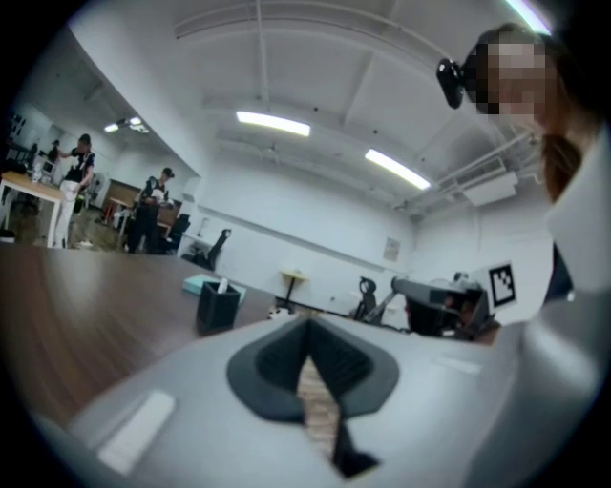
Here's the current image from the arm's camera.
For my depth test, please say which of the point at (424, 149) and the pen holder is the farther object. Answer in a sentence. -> Of the point at (424, 149) and the pen holder, the one with the larger depth is the point at (424, 149).
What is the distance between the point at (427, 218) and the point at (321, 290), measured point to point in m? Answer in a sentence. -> In the real scene, the point at (427, 218) and the point at (321, 290) are separated by 3.44 m, point to point.
